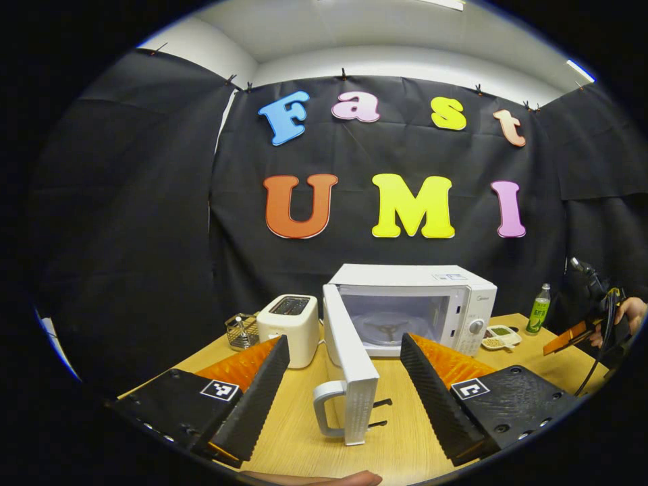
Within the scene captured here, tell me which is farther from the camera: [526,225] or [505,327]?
[526,225]

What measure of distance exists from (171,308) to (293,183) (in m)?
0.758

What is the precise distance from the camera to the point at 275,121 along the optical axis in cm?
85.1

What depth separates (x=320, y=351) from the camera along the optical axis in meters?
0.516

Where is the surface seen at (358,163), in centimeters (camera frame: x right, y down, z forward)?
(13.1, -36.6, 81.4)

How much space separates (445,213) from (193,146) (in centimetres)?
111.2

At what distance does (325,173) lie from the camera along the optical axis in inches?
32.83

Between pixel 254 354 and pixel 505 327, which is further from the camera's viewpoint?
pixel 505 327

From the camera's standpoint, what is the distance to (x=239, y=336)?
0.505 metres

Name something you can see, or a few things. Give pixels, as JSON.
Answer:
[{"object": "microwave", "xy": [416, 306]}]

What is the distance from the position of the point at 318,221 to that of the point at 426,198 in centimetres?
44.5

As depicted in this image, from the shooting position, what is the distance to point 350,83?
80.1 cm

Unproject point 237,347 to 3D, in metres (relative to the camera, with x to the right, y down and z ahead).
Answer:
(-0.248, 0.320, 0.497)

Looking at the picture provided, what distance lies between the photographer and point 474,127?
0.715m

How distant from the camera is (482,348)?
0.418 m

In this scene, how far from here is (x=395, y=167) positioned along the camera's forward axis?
31.24 inches

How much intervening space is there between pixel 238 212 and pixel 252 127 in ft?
1.576

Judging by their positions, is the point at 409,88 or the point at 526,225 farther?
the point at 409,88
